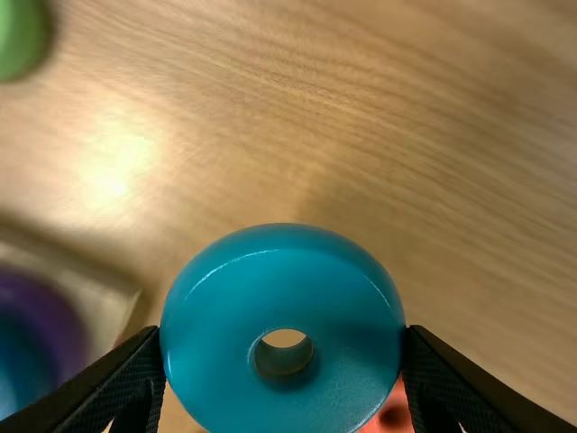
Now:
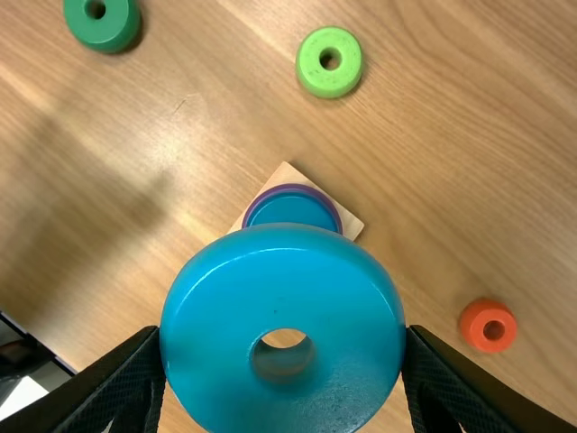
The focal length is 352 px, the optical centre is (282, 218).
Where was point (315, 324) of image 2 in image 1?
moved
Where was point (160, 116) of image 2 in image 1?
out of view
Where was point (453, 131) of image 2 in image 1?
[253, 87]
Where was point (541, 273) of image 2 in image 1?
[463, 296]
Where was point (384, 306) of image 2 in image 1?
moved
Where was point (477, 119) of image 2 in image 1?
[290, 55]
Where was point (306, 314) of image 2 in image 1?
moved
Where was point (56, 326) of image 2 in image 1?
out of view
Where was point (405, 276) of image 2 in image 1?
hidden
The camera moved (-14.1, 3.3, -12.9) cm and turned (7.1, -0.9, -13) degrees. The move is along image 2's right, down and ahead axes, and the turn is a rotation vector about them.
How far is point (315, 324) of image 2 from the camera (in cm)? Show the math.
Same point in image 1: it moved, so can't triangulate
Depth ≈ 8.1 cm
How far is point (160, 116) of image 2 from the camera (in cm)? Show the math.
Same point in image 1: out of view, so can't triangulate
Depth ≈ 29.8 cm
